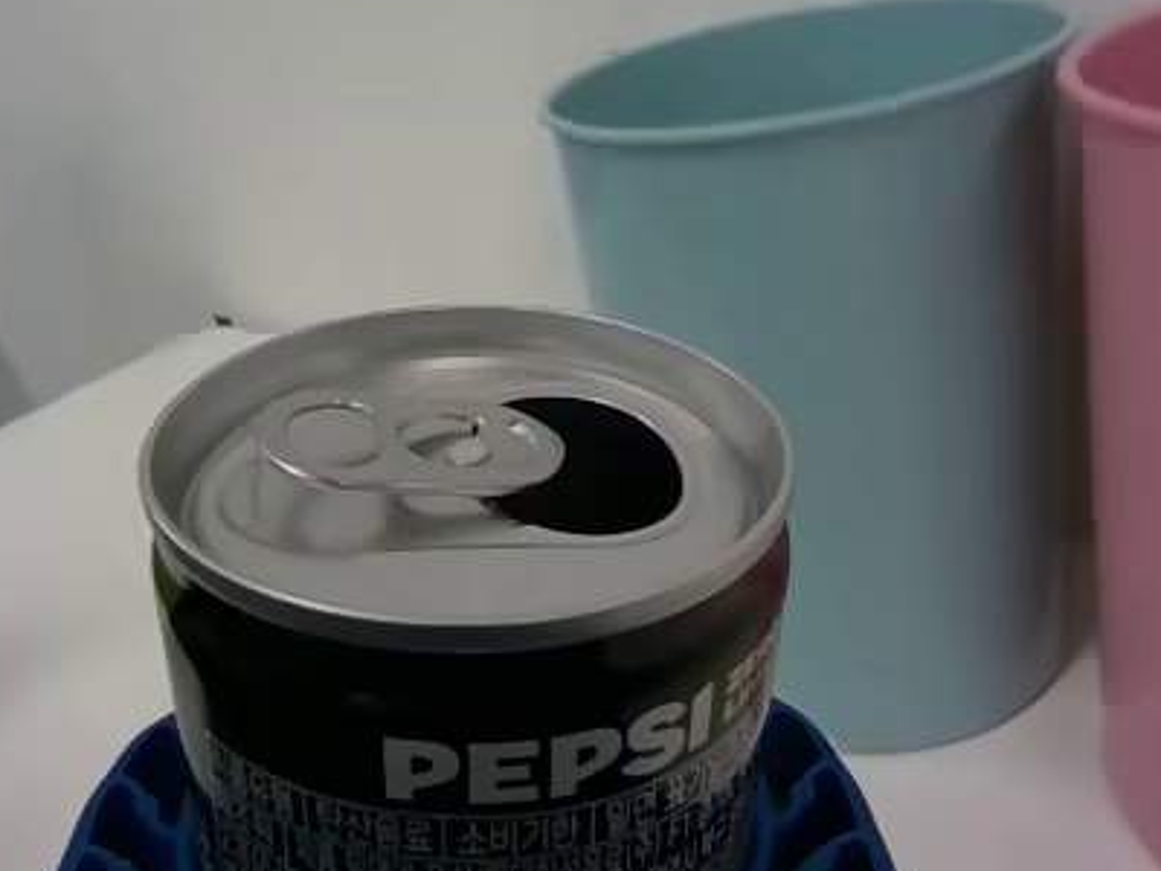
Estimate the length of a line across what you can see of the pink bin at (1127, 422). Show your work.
Physical span ≈ 22.6 cm
Edges: (1118, 24), (1118, 805)
Span in the image = 805 - 24 = 781 px
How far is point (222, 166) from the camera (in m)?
0.835
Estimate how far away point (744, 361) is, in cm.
33.1
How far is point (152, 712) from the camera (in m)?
0.487
